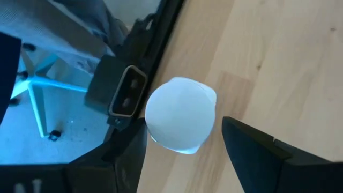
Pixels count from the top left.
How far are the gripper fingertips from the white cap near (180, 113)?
Around 0.5 inches.

